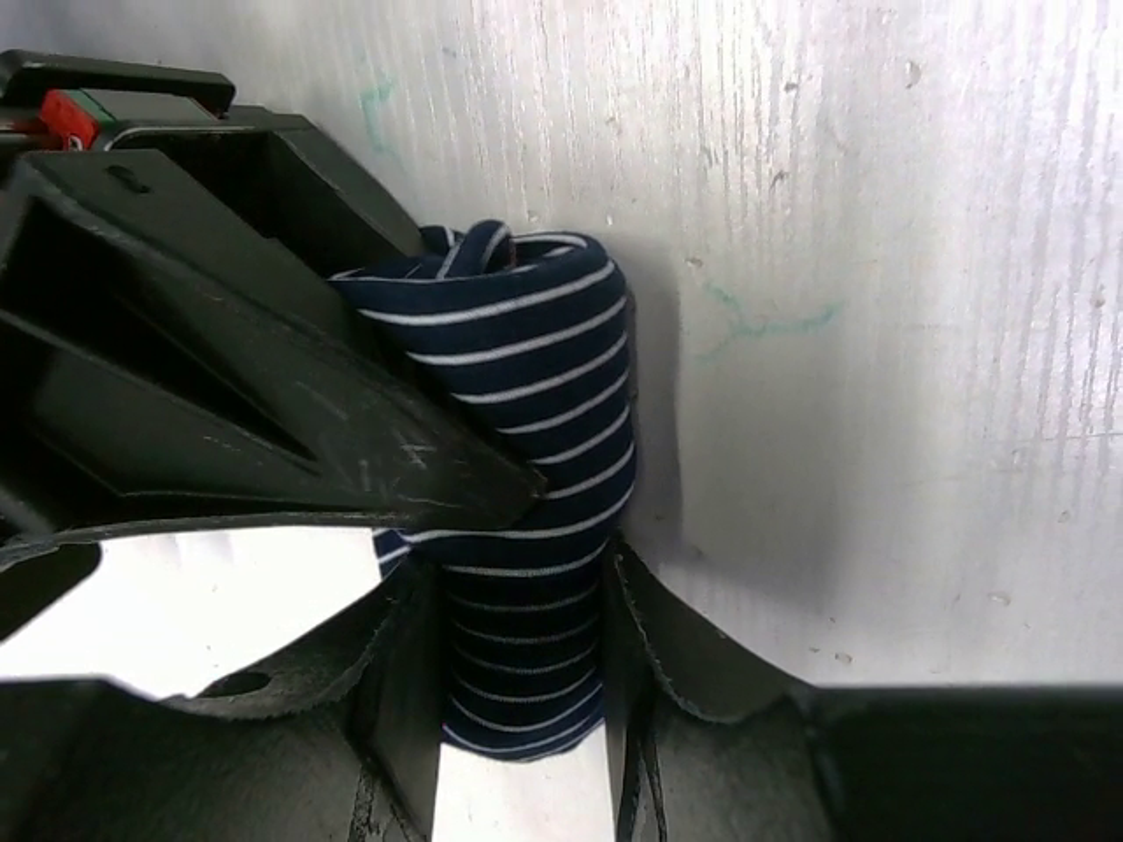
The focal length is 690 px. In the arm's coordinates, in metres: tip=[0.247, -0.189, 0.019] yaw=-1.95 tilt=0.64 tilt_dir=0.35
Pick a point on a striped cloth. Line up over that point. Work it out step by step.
Striped cloth: at (516, 320)
Where the gripper would land: (558, 516)
Gap right in the picture: about 0.010 m (measured parallel to the ground, though from here the point appears left of the landing spot)
Gap up in the picture: about 0.054 m
Picture right, in the arm's axes = (cos(yaw), sin(yaw)) = (cos(-1.95), sin(-1.95)) = (-0.370, -0.929)
Picture up, in the arm's axes = (-sin(yaw), cos(yaw)) = (0.929, -0.370)
Move = gap right * picture right + gap up * picture up = 0.010 * (-0.370, -0.929) + 0.054 * (0.929, -0.370) = (0.046, -0.029) m
Goal = tip + move = (0.247, -0.189) + (0.046, -0.029) = (0.293, -0.218) m
Length of the move = sqrt(0.046^2 + (-0.029)^2) = 0.054 m
Already lined up (within 0.02 m)? 0.054 >= 0.02, so no
